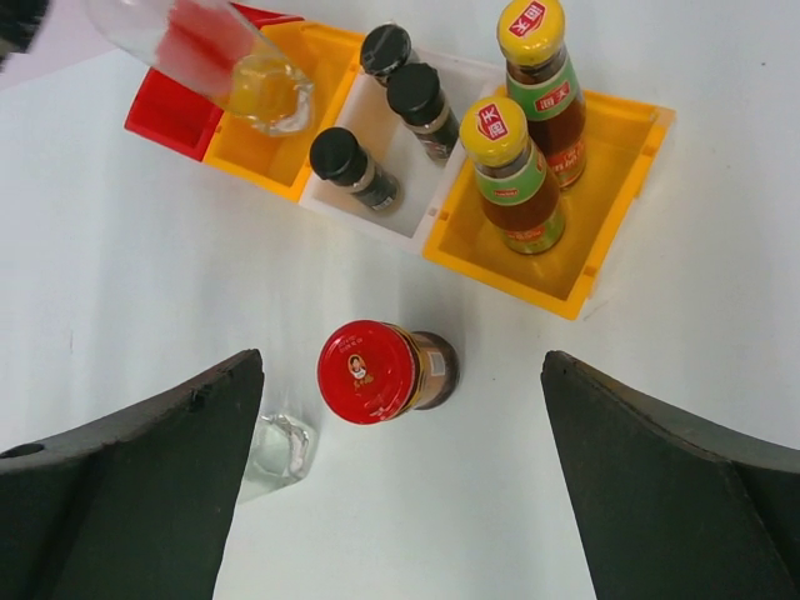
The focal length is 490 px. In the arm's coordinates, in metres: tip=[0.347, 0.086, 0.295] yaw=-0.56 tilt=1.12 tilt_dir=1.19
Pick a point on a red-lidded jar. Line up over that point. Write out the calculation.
Red-lidded jar: at (379, 369)
Where the gripper would land: (527, 383)
Gap right in the picture ≈ -0.070 m
Gap up in the picture ≈ 0.007 m
Picture right, in the arm's axes = (cos(yaw), sin(yaw)) = (cos(-0.56), sin(-0.56)) = (0.847, -0.531)
Picture up, in the arm's axes = (-sin(yaw), cos(yaw)) = (0.531, 0.847)
Move = gap right × picture right + gap up × picture up = -0.070 × (0.847, -0.531) + 0.007 × (0.531, 0.847) = (-0.056, 0.043) m
New position = tip + move = (0.347, 0.086) + (-0.056, 0.043) = (0.291, 0.129) m
Distance to move = √((-0.056)² + 0.043²) = 0.071 m
Lined up before moving (within 0.02 m)? 0.071 ≥ 0.02, so no
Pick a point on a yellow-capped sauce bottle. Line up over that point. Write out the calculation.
Yellow-capped sauce bottle: at (518, 186)
Where the gripper would land: (527, 383)
Gap right in the picture ≈ 0.022 m
Gap up in the picture ≈ 0.105 m
Picture right, in the arm's axes = (cos(yaw), sin(yaw)) = (cos(-0.56), sin(-0.56)) = (0.847, -0.531)
Picture up, in the arm's axes = (-sin(yaw), cos(yaw)) = (0.531, 0.847)
Move = gap right × picture right + gap up × picture up = 0.022 × (0.847, -0.531) + 0.105 × (0.531, 0.847) = (0.074, 0.077) m
New position = tip + move = (0.347, 0.086) + (0.074, 0.077) = (0.421, 0.163) m
Distance to move = √(0.074² + 0.077²) = 0.107 m
Lined up before moving (within 0.02 m)? 0.107 ≥ 0.02, so no
